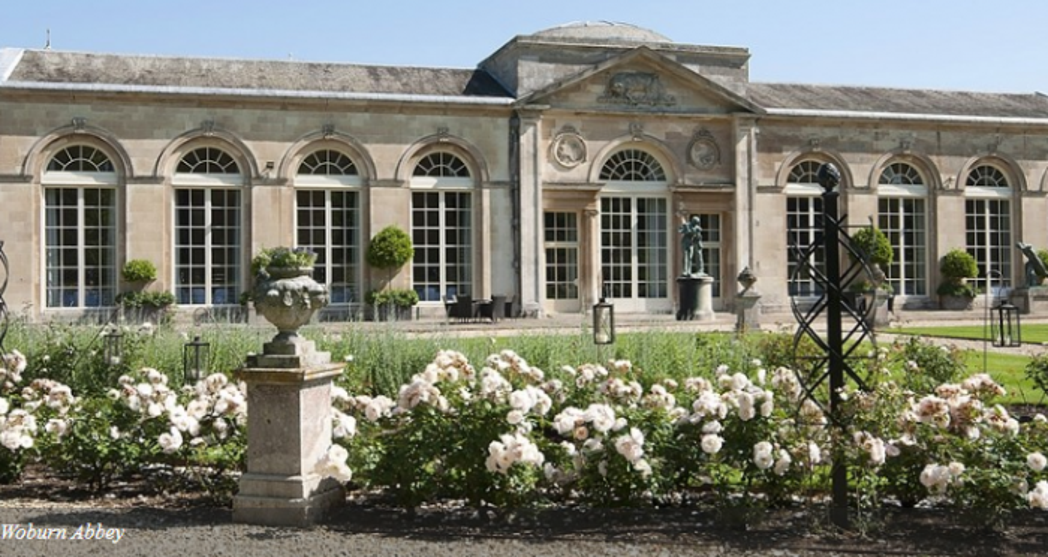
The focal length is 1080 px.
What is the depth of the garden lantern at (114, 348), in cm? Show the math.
Edge pixels: (112, 327), (112, 365)
Physical span ≈ 34.5 cm
Apparent span = 365 - 327 = 38 px
Distance from the camera = focal length · physical span / apparent span = 1080 · 34.5 / 38 = 980.5 cm
